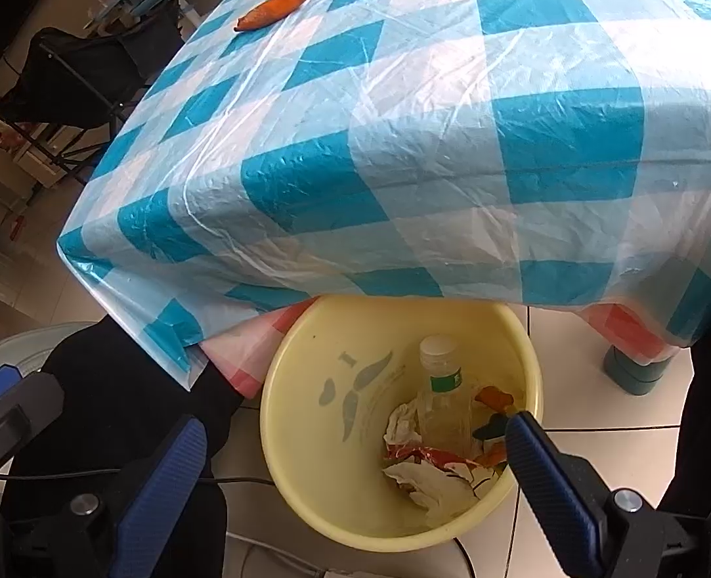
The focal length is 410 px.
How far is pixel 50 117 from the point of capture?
2.979 ft

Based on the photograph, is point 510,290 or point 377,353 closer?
point 510,290

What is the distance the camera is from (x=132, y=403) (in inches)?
10.64

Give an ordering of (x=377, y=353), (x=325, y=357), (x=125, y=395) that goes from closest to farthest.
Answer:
(x=125, y=395)
(x=325, y=357)
(x=377, y=353)

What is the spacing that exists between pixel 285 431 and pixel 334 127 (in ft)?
0.82

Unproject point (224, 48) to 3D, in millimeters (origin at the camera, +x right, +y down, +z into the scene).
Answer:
(-116, -217, 302)

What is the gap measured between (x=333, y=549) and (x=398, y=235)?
17.59 inches

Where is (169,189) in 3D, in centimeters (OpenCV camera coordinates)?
(-9.9, -5.4, 19.5)

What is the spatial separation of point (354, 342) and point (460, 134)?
0.912ft

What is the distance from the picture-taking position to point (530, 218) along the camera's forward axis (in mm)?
163

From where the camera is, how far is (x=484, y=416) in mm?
424

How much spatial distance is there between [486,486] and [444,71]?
1.189ft

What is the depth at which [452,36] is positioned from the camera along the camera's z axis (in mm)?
156

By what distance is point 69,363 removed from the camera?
0.26 metres

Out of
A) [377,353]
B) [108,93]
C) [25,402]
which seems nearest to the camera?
[25,402]

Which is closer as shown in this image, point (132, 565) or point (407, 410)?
point (132, 565)

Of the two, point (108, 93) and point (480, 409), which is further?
point (108, 93)

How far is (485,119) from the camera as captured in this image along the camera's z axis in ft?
0.41

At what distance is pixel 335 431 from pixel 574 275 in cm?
27.7

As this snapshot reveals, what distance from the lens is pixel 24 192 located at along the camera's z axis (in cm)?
261.3

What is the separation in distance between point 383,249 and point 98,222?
190 mm

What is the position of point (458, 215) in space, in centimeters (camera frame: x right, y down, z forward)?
(4.5, -3.2, 17.0)

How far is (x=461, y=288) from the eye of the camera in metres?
0.25
